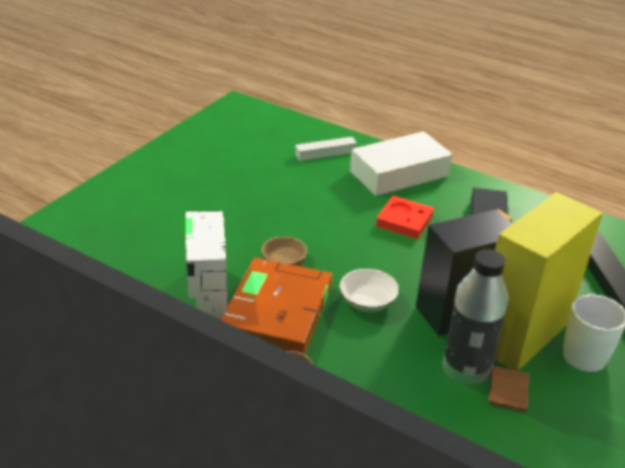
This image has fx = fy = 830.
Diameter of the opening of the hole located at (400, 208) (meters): 0.031
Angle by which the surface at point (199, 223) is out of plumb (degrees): 90
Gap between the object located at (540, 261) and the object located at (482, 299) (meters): 0.006
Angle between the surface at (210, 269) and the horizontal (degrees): 90
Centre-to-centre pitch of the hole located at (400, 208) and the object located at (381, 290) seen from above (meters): 0.190
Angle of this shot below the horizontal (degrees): 36
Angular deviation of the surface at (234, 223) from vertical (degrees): 90
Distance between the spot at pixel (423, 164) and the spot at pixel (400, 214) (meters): 0.106
